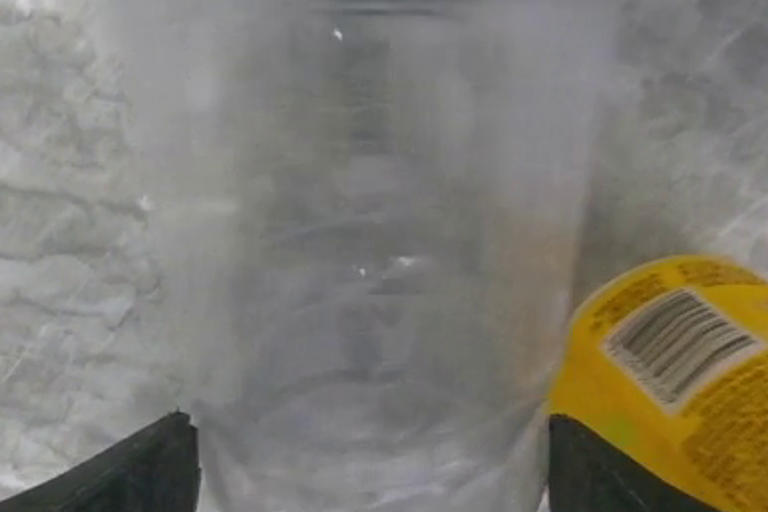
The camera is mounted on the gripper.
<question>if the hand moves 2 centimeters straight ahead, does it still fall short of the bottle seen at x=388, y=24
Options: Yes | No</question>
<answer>Yes</answer>
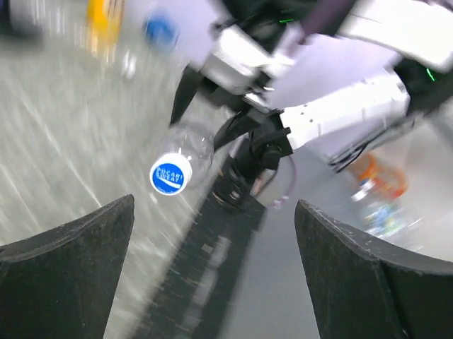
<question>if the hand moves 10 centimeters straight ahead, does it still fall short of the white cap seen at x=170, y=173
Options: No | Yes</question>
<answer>No</answer>
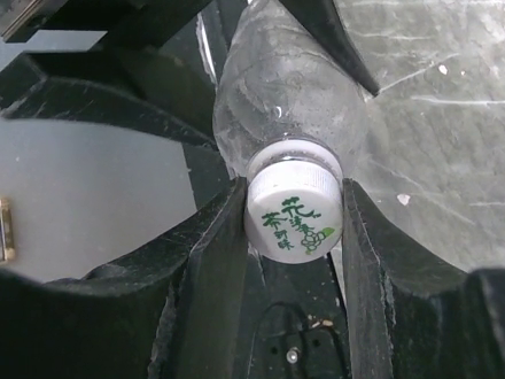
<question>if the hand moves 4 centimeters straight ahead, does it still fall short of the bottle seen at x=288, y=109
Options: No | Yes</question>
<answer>No</answer>
